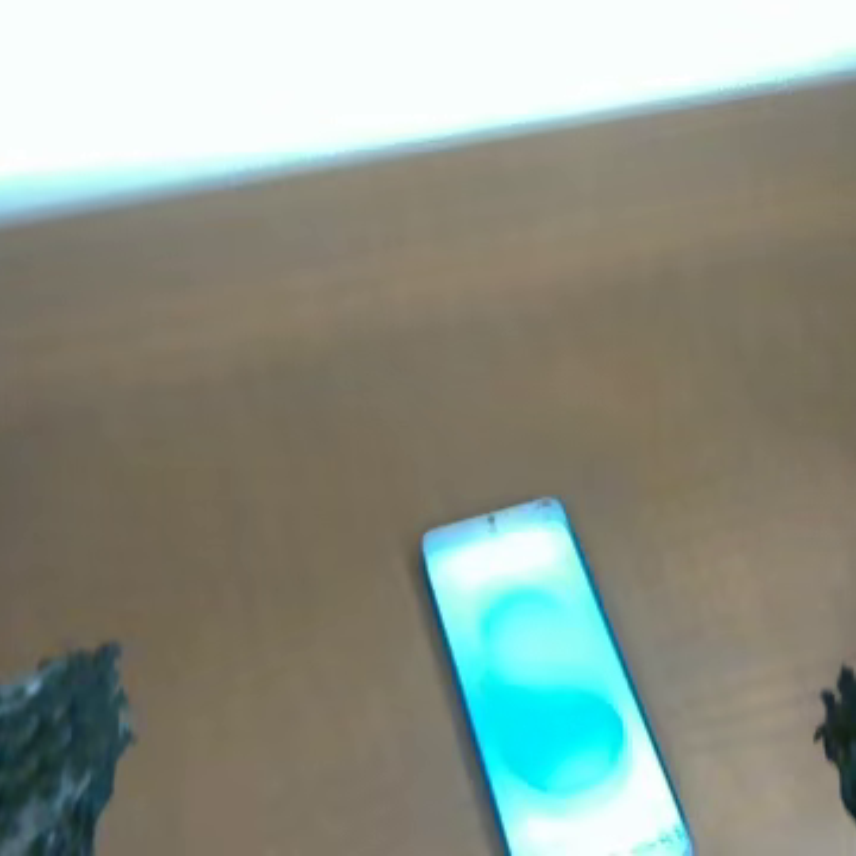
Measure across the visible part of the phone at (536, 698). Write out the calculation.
True size ≈ 7.4 cm
Edge pixels: (470, 718), (627, 671)
Size in pixels = √((627 - 470)² + (718 - 671)²) = 164 px
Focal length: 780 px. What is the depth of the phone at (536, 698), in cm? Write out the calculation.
Depth = focal length · true size / size in pixels = 780 · 7.4 / 164 = 35.2 cm
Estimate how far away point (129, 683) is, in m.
0.34
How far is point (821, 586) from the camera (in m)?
0.39
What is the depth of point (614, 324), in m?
0.46
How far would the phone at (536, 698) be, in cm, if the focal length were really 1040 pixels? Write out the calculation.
Depth = focal length · true size / size in pixels = 1040 · 7.4 / 164 = 46.9 cm
